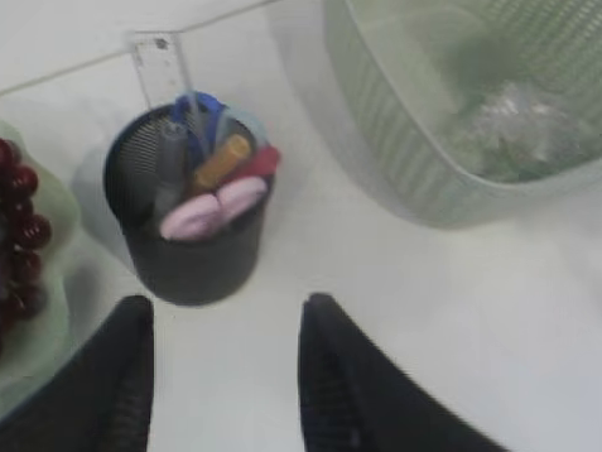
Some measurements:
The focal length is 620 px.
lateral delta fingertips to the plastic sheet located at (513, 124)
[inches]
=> Right 7.1 in.
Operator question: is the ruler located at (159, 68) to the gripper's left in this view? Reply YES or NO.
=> YES.
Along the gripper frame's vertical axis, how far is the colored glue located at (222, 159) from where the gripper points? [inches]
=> Down 0.9 in.
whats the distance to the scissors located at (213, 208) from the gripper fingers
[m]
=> 0.149 m.
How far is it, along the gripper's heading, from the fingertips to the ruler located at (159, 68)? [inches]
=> 13.9 in.
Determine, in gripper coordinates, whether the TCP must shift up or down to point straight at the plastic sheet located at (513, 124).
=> Down.
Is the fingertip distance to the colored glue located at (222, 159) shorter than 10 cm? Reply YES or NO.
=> NO.
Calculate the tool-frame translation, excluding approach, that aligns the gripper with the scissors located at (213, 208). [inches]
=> Left 0.2 in and down 1.5 in.
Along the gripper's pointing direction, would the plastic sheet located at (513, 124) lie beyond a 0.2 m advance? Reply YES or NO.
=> YES.
